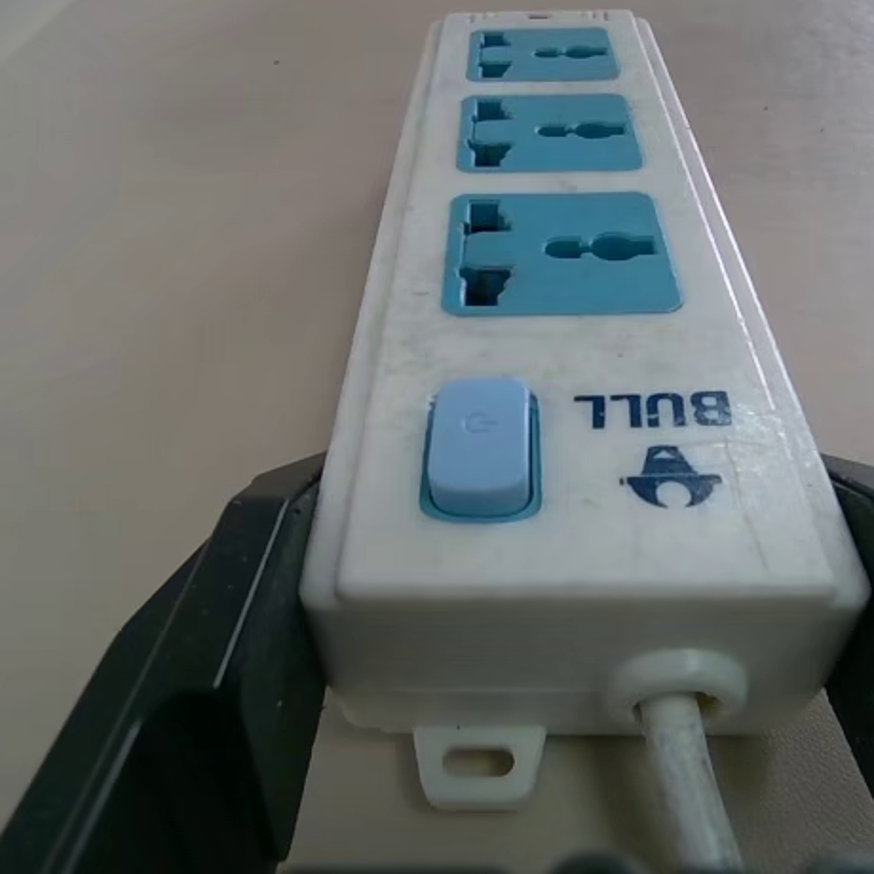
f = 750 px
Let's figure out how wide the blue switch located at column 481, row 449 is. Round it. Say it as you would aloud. one centimetre
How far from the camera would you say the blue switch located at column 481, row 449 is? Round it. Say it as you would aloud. eight centimetres
